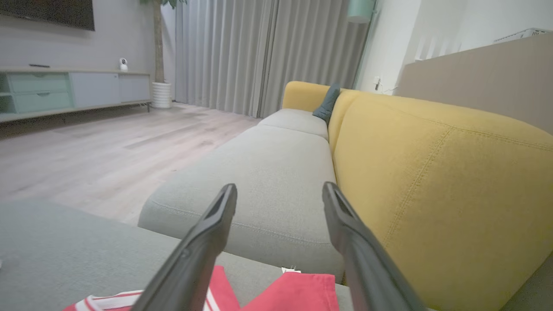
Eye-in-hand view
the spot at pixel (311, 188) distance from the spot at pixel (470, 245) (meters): 0.42
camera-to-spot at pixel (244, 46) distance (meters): 3.38
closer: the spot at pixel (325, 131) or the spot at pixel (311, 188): spot at pixel (311, 188)
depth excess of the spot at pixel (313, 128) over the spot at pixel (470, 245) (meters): 1.31
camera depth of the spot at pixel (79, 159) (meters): 1.39
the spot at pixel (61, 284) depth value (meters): 0.27
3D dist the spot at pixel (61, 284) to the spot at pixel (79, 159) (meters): 1.54
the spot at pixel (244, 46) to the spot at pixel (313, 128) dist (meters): 2.53
